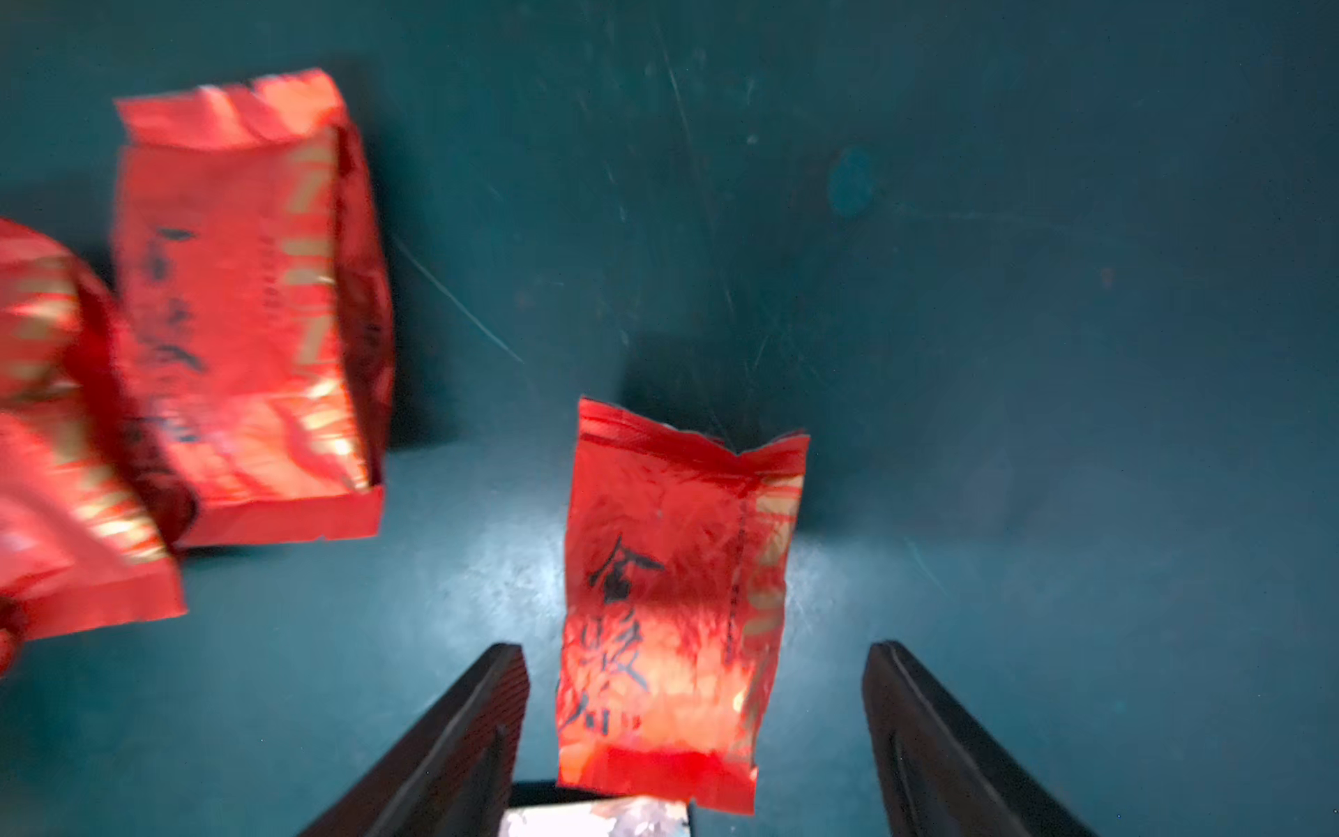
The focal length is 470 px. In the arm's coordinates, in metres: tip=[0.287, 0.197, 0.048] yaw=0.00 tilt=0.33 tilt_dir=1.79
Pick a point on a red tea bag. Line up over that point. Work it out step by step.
Red tea bag: pixel (681, 518)
Going straight down, the gripper lands at: (691, 628)
Error right in the picture ≈ -0.003 m
Error up in the picture ≈ 0.024 m
Picture right, in the arm's axes = (cos(yaw), sin(yaw)) = (cos(0.00), sin(0.00)) = (1.000, 0.000)
Picture up, in the arm's axes = (-sin(yaw), cos(yaw)) = (0.000, 1.000)
Move = error right × picture right + error up × picture up = -0.003 × (1.000, 0.000) + 0.024 × (0.000, 1.000) = (-0.003, 0.024) m
New position = tip + move = (0.287, 0.197) + (-0.003, 0.024) = (0.284, 0.221) m
Length of the move = √((-0.003)² + 0.024²) = 0.024 m
Lined up already (within 0.02 m)? 0.024 ≥ 0.02, so no
